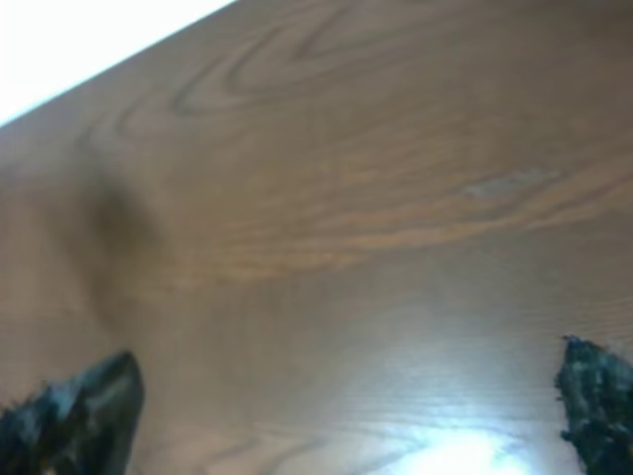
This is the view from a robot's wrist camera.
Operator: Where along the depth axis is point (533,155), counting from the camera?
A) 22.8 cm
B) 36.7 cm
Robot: B) 36.7 cm
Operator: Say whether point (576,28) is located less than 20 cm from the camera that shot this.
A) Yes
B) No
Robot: B) No
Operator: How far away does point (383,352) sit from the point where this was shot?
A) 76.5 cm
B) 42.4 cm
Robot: B) 42.4 cm
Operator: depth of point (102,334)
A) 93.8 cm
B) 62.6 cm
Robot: B) 62.6 cm
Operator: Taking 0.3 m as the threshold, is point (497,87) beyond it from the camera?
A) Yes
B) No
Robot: A) Yes
